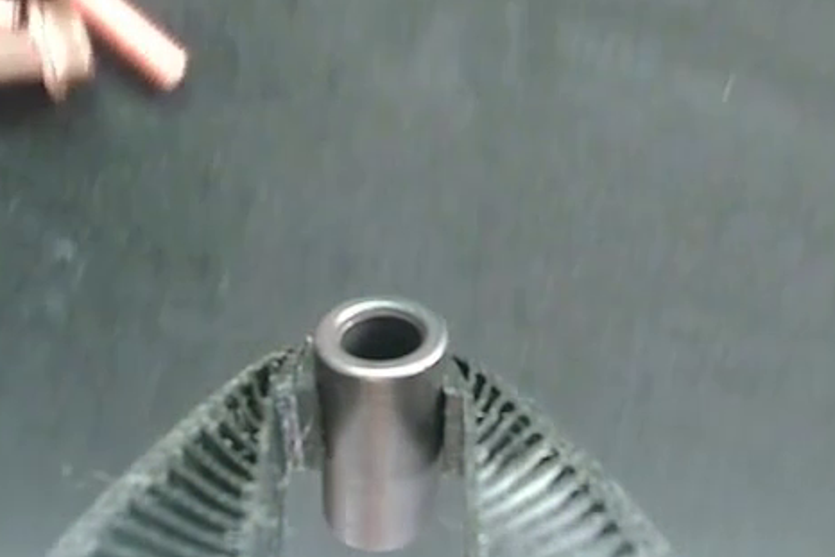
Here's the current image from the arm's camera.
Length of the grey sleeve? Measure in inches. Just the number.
1.6
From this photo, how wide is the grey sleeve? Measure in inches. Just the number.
0.7
